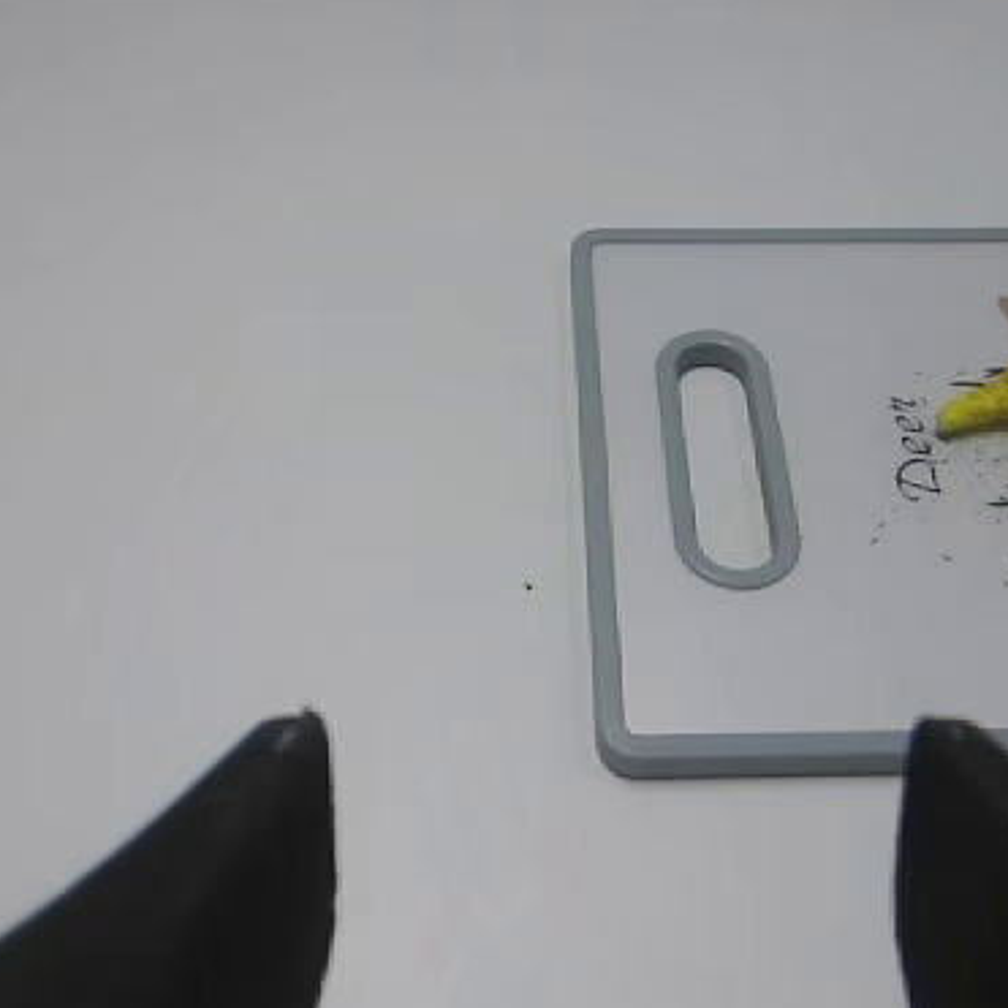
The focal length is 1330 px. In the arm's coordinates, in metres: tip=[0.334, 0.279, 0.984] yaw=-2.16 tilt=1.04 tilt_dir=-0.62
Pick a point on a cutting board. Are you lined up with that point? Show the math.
Cutting board: pixel (615, 667)
Where the gripper would land if lowered vertically: below the picture
Gap right in the picture: about 0.015 m
Gap up in the picture: about 0.149 m
Picture right, in the arm's axes = (cos(yaw), sin(yaw)) = (cos(-2.16), sin(-2.16)) = (-0.556, -0.831)
Picture up, in the arm's axes = (-sin(yaw), cos(yaw)) = (0.831, -0.556)
Move = gap right * picture right + gap up * picture up = 0.015 * (-0.556, -0.831) + 0.149 * (0.831, -0.556) = (0.115, -0.095) m
New position = tip + move = (0.334, 0.279) + (0.115, -0.095) = (0.449, 0.184) m
Distance to move = sqrt(0.115^2 + (-0.095)^2) = 0.149 m
Lined up (within 0.02 m)? 0.149 >= 0.02, so no
